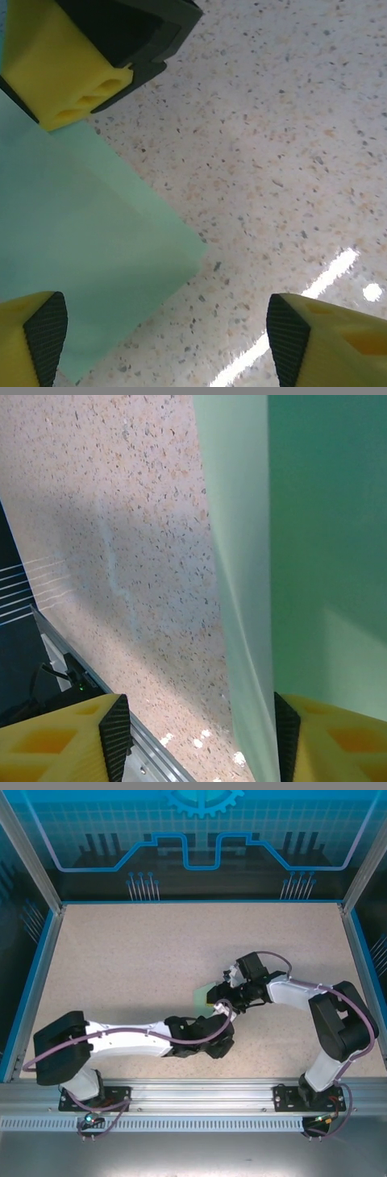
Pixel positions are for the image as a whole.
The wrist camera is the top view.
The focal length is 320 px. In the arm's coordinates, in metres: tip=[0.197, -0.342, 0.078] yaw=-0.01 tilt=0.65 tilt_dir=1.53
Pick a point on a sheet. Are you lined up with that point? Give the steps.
Sheet: pixel (49, 218)
Where the gripper would land if lowered vertically: (163, 284)
Error right in the picture ≈ -0.060 m
Error up in the picture ≈ 0.033 m
Picture right, in the arm's axes = (cos(yaw), sin(yaw)) = (cos(-0.01), sin(-0.01)) = (1.000, -0.010)
Picture up, in the arm's axes = (-sin(yaw), cos(yaw)) = (0.010, 1.000)
Move = error right × picture right + error up × picture up = -0.060 × (1.000, -0.010) + 0.033 × (0.010, 1.000) = (-0.060, 0.034) m
Target = tip + move = (0.197, -0.342) + (-0.060, 0.034) = (0.137, -0.308) m
Distance to move = √((-0.060)² + 0.034²) = 0.069 m
Lined up (within 0.02 m)? 0.069 ≥ 0.02, so no
